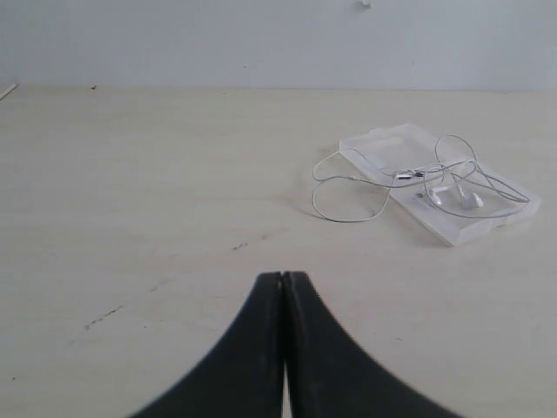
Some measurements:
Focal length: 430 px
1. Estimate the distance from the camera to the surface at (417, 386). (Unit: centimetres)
Roughly 28.1 cm.
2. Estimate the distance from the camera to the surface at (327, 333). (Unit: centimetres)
Roughly 8.5 cm.
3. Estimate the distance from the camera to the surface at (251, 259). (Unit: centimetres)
Roughly 36.6 cm.
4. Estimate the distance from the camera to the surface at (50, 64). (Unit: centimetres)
Roughly 62.7 cm.
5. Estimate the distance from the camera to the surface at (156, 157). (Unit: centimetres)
Roughly 49.2 cm.
